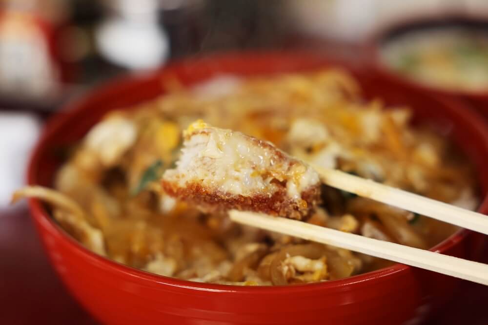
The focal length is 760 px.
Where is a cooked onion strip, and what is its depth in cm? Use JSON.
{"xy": [66, 214], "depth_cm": 24.0}
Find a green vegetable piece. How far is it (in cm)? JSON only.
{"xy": [149, 176], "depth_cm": 25.3}
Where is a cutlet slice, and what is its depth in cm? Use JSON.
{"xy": [241, 175], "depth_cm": 19.9}
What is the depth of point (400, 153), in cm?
26.5
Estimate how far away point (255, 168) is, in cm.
19.8
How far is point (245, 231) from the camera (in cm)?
24.0
